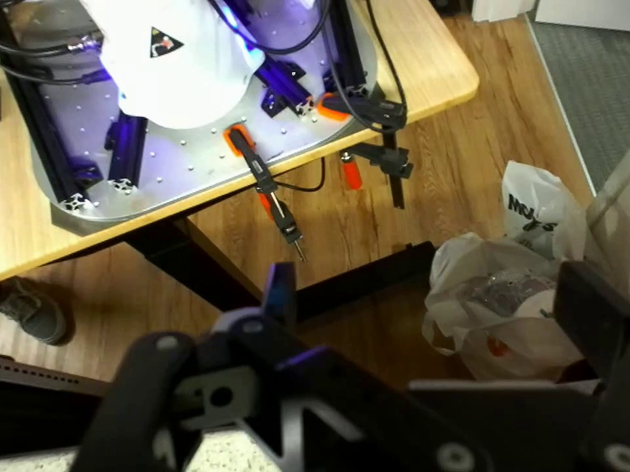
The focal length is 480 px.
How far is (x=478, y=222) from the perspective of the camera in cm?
136.2

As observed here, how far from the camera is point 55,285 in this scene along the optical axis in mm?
1594

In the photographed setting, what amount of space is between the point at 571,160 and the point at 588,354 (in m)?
1.441

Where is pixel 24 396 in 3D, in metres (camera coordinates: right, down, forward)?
(-0.320, 0.178, 0.549)

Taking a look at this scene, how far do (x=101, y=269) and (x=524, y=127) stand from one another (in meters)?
1.408

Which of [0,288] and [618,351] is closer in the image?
[618,351]

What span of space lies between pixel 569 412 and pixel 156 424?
0.076m

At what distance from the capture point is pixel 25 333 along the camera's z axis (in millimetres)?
1543

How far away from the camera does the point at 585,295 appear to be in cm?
13.9

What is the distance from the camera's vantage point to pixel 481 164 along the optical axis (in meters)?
1.437

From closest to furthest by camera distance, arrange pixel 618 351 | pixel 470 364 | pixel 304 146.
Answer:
1. pixel 618 351
2. pixel 304 146
3. pixel 470 364

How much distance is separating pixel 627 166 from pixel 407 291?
25.02 inches

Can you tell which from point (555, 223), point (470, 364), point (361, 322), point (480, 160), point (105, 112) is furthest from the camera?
point (480, 160)

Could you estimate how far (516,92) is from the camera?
4.975 ft

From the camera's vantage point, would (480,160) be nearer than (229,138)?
No

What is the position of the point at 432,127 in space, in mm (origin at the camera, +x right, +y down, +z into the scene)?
(378, -348, 1523)

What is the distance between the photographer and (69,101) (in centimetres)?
66.7

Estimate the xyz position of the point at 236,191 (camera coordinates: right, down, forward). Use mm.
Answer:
(-98, -56, 609)

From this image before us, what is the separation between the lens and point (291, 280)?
0.145m

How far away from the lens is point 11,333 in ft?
5.095

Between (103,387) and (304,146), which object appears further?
(103,387)

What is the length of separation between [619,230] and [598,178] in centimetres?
50.7

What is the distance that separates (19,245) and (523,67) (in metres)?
1.522
